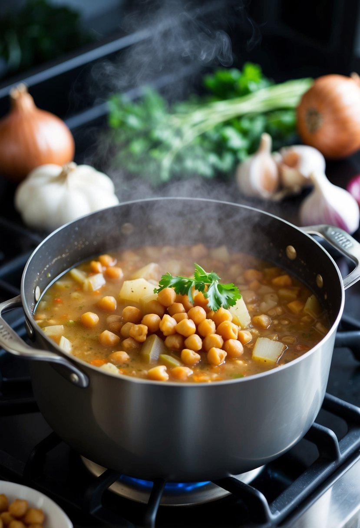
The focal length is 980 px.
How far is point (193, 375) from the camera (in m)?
0.68
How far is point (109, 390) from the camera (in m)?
0.61
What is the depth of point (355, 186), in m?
0.96
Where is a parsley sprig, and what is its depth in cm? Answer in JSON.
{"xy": [202, 285], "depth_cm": 71.1}
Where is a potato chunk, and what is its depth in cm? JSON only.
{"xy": [136, 289], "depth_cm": 75.8}
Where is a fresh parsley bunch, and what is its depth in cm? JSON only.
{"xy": [203, 126], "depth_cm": 103.7}
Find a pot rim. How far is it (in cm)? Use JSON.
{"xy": [181, 384], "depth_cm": 59.6}
